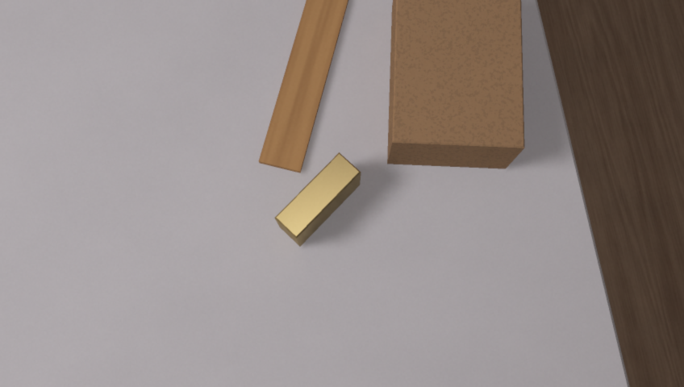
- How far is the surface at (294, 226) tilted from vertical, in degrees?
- 90 deg
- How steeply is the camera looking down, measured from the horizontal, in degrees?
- 76 deg
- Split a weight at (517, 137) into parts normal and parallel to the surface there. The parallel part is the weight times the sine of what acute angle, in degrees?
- 0 deg
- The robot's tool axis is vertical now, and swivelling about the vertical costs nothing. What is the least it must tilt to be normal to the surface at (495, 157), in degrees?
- 90 deg
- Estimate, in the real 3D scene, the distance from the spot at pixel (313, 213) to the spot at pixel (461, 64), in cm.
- 11.5 cm
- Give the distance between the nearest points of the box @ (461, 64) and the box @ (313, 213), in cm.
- 2.1 cm
